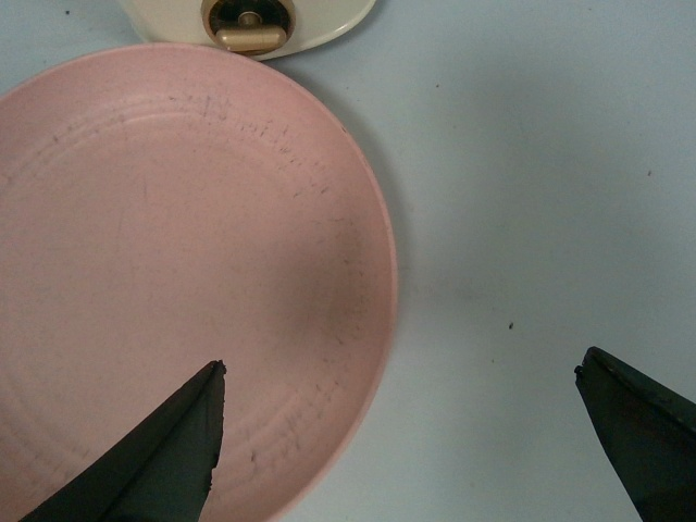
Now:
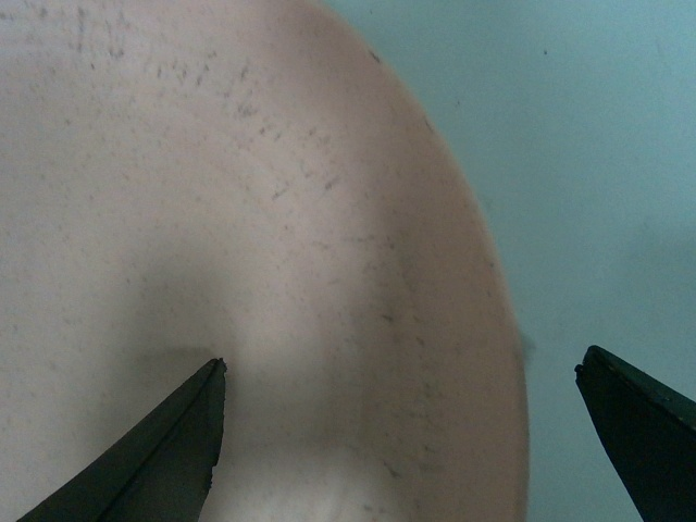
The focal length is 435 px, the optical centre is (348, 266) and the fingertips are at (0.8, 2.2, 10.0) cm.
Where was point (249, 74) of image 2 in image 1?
[287, 132]
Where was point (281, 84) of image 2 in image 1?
[302, 138]
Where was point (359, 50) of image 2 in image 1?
[336, 127]
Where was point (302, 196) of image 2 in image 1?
[309, 196]
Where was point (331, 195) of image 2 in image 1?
[323, 196]
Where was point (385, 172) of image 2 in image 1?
[350, 186]
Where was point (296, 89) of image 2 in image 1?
[310, 141]
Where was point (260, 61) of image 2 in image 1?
[293, 126]
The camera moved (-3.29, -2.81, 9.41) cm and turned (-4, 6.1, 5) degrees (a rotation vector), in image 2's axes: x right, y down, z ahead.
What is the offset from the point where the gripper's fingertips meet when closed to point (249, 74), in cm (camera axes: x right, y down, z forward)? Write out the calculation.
Same point in image 1: (287, 132)
Lens distortion: small
Without the rotation = (287, 132) rotated by (4, -6.1, -5) degrees = (223, 103)
Disparity in y = 103 − 74 = 29 px
Pixels from centre = 103 − 266 = -163 px
Depth = (focal length × move down − pixels from centre × move ahead) ÷ disparity = (435 × (-2.81) − (-163) × 9.41) ÷ 29 = (-1222.35 − (-1533.83)) ÷ 29 = 311.48 ÷ 29 = 10.7 cm
Right of the camera = (x − centre x) × depth ÷ focal length = (249 − 348) × 10.7 ÷ 435 = -2.4 cm
Down from the camera = (y − centre y) × depth ÷ focal length = (74 − 266) × 10.7 ÷ 435 = -4.7 cm
From the fingertips = (right, down, depth) − fingertips = (-2.4, -4.7, 10.7) − (0.8, 2.2, 10.0) = (-3.2, -6.9, 0.7) cm
Between the fingers? no
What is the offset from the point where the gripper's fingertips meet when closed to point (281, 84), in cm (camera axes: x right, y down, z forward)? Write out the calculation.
Same point in image 1: (302, 138)
Lens distortion: small
Without the rotation = (302, 138) rotated by (4, -6.1, -5) degrees = (240, 108)
Disparity in x = 240 − 281 = -41 px
Pixels from centre = 240 − 348 = -108 px
Depth = (focal length × move right − pixels from centre × move ahead) ÷ disparity = (435 × (-3.29) − (-108) × 9.41) ÷ (-41) = (-1431.15 − (-1016.28)) ÷ (-41) = -414.87 ÷ (-41) = 10.1 cm
Right of the camera = (x − centre x) × depth ÷ focal length = (281 − 348) × 10.1 ÷ 435 = -1.6 cm
Down from the camera = (y − centre y) × depth ÷ focal length = (84 − 266) × 10.1 ÷ 435 = -4.2 cm
From the fingertips = (right, down, depth) − fingertips = (-1.6, -4.2, 10.1) − (0.8, 2.2, 10.0) = (-2.4, -6.4, 0.1) cm
Between the fingers? no
